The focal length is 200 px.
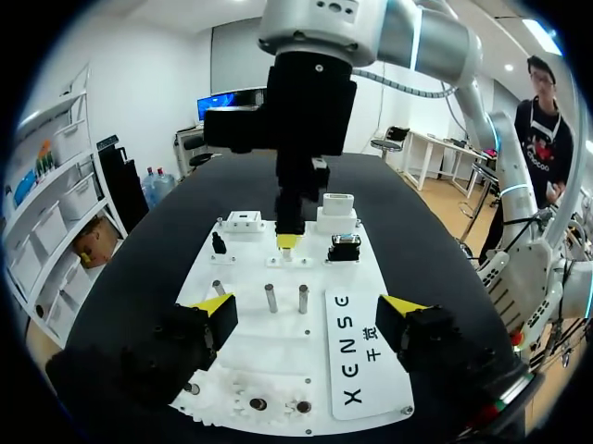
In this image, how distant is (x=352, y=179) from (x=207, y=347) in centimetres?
50.2

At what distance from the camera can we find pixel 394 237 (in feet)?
0.99

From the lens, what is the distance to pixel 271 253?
0.858 feet

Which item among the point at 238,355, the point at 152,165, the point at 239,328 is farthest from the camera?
the point at 152,165

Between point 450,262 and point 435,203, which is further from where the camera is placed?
point 435,203

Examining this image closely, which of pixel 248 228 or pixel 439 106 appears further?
pixel 439 106

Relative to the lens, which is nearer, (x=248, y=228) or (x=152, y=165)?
(x=248, y=228)

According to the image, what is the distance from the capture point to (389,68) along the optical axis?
6.452 feet

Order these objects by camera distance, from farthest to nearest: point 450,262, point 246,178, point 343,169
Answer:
point 343,169
point 246,178
point 450,262

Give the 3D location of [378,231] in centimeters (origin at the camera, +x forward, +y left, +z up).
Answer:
(31.3, -12.3, -1.0)

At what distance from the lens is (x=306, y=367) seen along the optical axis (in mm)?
139

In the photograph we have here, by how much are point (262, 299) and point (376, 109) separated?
313.8 cm

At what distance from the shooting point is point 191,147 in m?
1.89

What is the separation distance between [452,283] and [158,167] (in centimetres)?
279.3

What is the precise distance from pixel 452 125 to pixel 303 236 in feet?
10.99

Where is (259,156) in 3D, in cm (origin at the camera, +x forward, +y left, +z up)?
(69.0, 17.2, 26.1)

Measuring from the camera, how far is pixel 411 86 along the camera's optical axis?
1945mm

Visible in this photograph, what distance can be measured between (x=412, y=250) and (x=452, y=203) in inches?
103.66

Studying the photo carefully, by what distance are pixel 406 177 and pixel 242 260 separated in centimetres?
297.4

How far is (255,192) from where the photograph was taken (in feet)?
1.41

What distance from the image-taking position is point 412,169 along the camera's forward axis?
2.62m

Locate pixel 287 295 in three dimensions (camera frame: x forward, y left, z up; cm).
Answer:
(20.3, 1.9, -7.6)

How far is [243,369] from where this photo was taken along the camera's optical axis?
0.13m
